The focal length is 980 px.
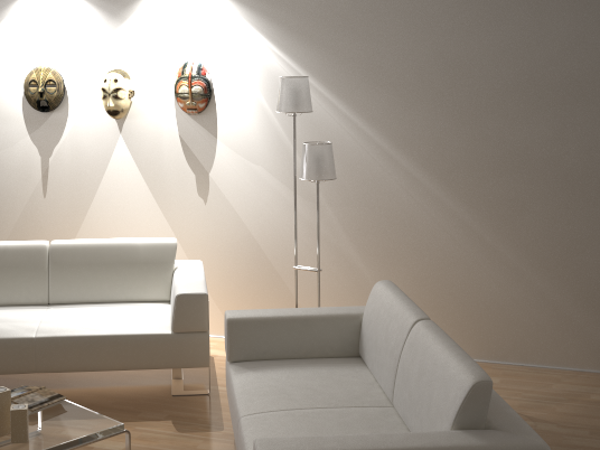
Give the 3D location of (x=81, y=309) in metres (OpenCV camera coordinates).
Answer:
(-1.21, 0.46, 5.41)

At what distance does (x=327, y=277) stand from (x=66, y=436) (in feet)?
7.85

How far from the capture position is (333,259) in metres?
6.02

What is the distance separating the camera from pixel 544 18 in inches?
214

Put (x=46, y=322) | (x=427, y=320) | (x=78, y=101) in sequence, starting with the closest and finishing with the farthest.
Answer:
(x=427, y=320) → (x=46, y=322) → (x=78, y=101)

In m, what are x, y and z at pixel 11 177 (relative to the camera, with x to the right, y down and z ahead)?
(-1.98, -0.32, 6.62)

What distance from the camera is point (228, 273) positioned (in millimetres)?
6246

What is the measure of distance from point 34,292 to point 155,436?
1311mm

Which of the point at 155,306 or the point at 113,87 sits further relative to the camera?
the point at 113,87

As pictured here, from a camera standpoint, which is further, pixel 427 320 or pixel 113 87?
pixel 113 87

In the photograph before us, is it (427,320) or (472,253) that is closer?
(427,320)

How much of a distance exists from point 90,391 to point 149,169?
1605 millimetres

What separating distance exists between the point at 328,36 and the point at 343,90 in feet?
1.09

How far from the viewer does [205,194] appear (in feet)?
20.4

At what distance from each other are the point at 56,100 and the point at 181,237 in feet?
4.11

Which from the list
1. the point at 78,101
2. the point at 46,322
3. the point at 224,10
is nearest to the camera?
the point at 46,322

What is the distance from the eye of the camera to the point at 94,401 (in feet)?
16.9

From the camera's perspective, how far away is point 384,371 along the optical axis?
13.4 feet

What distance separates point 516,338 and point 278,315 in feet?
5.88

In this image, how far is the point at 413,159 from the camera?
19.0 feet

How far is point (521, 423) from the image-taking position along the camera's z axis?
3.25 m

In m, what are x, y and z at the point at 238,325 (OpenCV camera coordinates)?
(-0.28, 0.45, 4.54)

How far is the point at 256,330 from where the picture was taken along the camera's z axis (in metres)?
4.54
